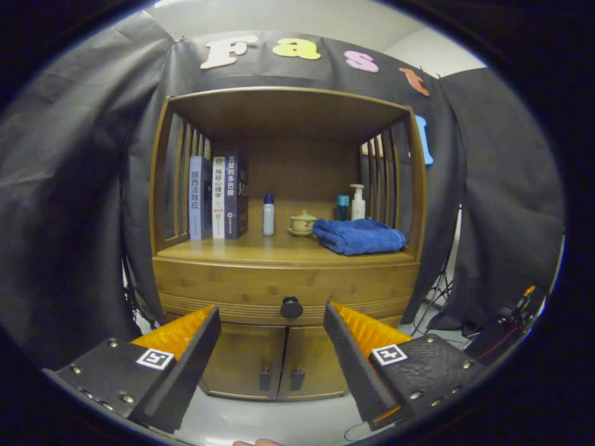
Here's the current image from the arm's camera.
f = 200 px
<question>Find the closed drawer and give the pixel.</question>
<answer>[285, 284]</answer>
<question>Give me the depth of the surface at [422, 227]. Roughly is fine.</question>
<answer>37 cm</answer>
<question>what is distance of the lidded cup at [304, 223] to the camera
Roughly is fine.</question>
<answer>60 cm</answer>
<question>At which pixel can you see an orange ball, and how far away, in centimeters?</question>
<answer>The camera can't see the orange ball from here.</answer>
